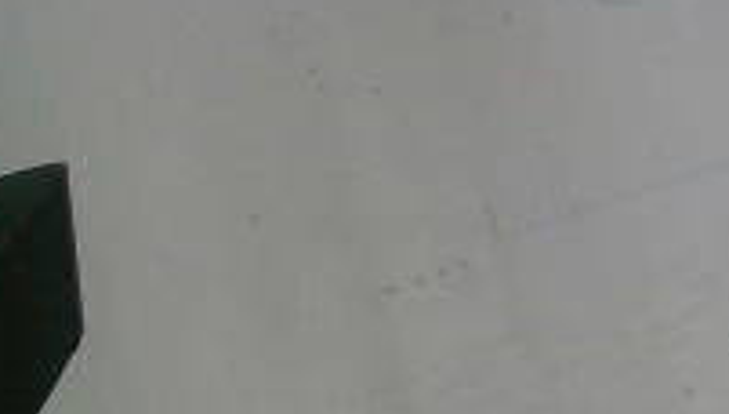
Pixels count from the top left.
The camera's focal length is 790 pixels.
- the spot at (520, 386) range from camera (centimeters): 31.1
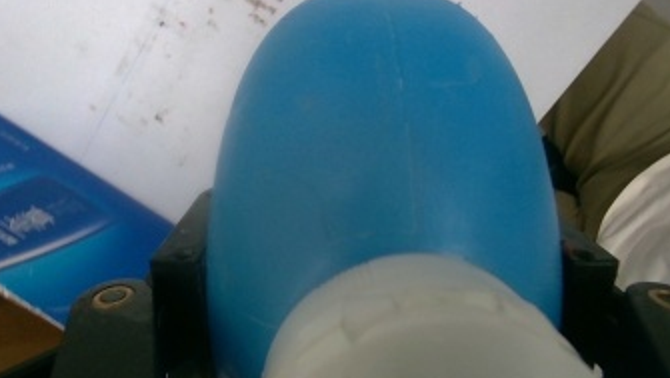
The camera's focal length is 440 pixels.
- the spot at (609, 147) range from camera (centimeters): 46.6
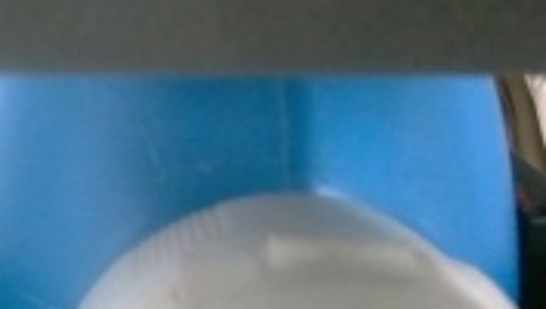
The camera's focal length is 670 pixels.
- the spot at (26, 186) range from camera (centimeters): 6.7
